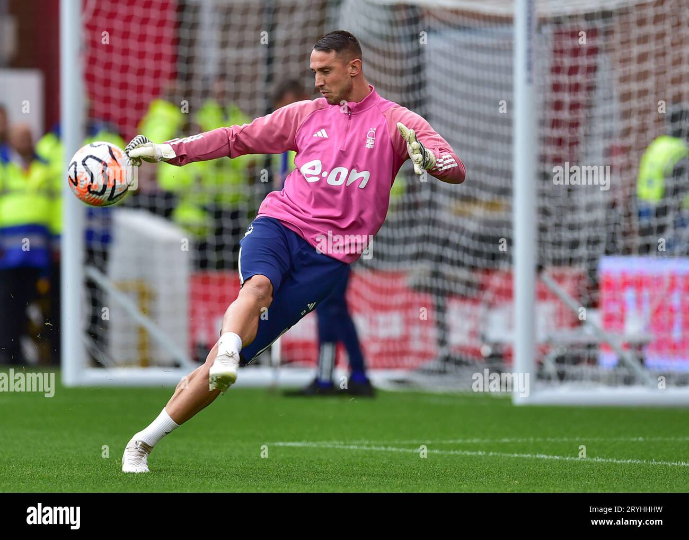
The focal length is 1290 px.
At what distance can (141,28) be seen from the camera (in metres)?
15.5

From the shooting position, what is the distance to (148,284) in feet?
47.3

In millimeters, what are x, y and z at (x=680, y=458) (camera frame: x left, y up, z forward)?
(-1871, -1045, 7199)

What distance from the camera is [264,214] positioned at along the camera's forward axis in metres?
6.57

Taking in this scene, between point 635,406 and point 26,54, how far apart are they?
12955mm

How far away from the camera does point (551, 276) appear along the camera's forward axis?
1273 cm

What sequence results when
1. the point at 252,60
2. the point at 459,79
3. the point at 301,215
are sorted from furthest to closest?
1. the point at 252,60
2. the point at 459,79
3. the point at 301,215

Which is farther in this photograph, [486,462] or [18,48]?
[18,48]

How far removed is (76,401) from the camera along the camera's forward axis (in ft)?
35.2

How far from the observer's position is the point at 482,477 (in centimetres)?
634

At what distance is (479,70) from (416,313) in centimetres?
268

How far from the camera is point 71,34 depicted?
1174cm

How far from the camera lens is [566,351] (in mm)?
13094

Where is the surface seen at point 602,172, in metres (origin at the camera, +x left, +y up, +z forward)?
(-2.34, 0.89, 11.75)

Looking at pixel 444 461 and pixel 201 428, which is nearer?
pixel 444 461

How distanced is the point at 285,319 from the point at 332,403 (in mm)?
4383

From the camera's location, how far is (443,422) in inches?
370

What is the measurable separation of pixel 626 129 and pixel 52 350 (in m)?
7.15

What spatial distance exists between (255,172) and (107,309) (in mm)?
2070

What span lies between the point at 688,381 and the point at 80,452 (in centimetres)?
662

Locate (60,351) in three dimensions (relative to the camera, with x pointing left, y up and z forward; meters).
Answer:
(3.41, -0.98, 15.53)

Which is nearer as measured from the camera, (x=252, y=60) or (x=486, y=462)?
(x=486, y=462)

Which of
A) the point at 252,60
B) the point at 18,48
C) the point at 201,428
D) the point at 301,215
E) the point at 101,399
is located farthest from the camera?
the point at 18,48
